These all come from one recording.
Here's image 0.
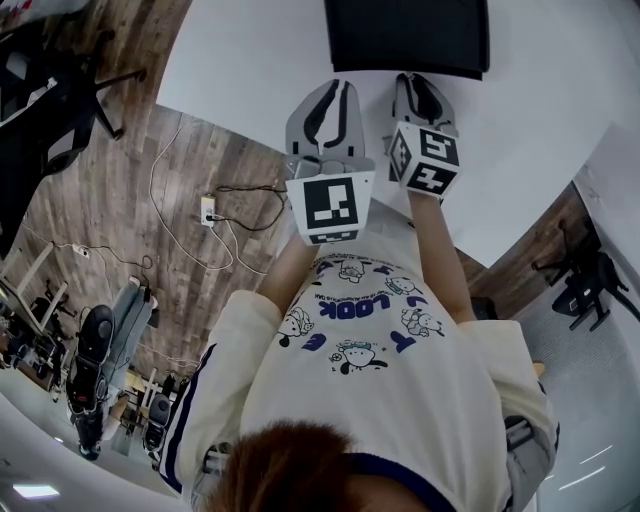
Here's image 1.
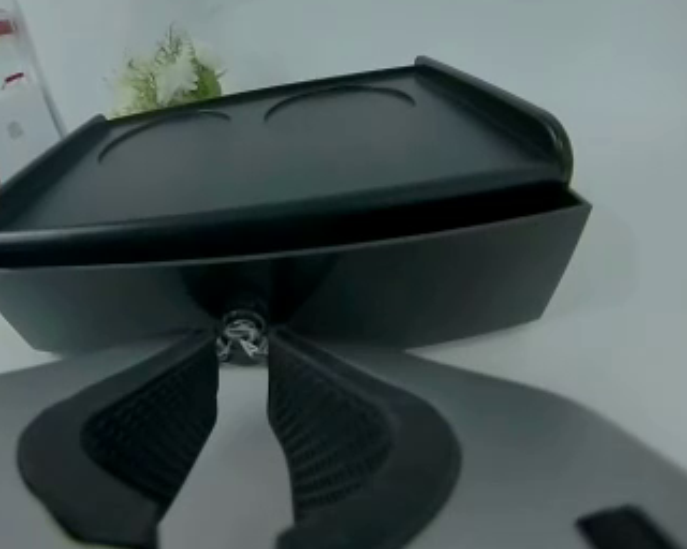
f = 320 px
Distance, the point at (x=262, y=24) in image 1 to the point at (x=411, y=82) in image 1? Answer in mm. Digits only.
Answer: 310
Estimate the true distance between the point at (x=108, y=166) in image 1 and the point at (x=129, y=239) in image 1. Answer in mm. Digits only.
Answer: 56
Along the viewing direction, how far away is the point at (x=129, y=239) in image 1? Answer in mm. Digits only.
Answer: 91
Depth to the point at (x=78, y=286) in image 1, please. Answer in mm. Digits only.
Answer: 95
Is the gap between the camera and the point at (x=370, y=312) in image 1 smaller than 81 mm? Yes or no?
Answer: No
